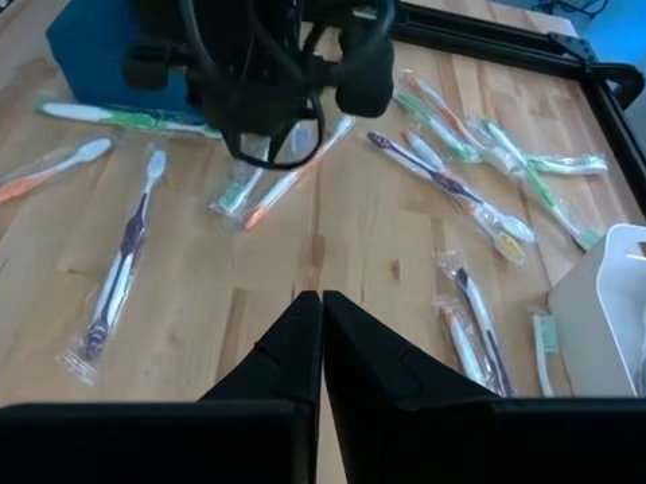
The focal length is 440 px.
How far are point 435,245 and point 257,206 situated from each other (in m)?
0.159

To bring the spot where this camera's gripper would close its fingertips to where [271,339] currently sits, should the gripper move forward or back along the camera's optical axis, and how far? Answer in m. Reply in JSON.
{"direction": "back", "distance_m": 0.032}

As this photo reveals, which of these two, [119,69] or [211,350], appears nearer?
[211,350]

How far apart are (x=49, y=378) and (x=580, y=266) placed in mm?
386

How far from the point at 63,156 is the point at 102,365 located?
0.193 m

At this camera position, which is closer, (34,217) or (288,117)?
(288,117)

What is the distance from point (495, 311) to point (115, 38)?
0.479m

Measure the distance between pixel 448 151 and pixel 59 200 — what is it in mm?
373

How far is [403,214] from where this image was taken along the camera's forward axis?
408 mm

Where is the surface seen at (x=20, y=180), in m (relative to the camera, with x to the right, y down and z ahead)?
(-0.243, -0.049, 0.332)

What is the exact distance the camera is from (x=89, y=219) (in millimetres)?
331

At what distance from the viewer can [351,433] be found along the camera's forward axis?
80mm

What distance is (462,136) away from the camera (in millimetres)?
476

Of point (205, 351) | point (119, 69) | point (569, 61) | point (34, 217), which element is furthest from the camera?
point (569, 61)

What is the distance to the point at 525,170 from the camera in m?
0.458

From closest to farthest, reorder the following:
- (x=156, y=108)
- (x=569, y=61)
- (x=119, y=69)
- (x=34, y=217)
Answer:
(x=34, y=217)
(x=119, y=69)
(x=156, y=108)
(x=569, y=61)

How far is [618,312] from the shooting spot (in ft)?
1.278

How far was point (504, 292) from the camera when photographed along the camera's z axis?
381mm

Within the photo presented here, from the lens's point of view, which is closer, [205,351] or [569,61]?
[205,351]

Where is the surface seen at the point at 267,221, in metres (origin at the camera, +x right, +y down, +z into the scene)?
(-0.048, -0.018, 0.370)

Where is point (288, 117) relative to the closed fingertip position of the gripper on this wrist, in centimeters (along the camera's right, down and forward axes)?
(-2.2, -9.0, 14.2)

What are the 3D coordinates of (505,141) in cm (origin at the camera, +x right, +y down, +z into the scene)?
(18.9, -10.5, 47.1)

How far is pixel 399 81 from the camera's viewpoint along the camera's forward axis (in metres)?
0.528

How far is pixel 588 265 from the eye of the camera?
343 mm

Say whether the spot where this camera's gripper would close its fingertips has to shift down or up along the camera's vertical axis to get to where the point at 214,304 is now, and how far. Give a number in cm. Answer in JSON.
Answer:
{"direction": "down", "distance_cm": 2.8}

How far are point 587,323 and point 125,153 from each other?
39.4cm

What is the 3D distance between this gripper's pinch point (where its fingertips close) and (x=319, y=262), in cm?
24.7
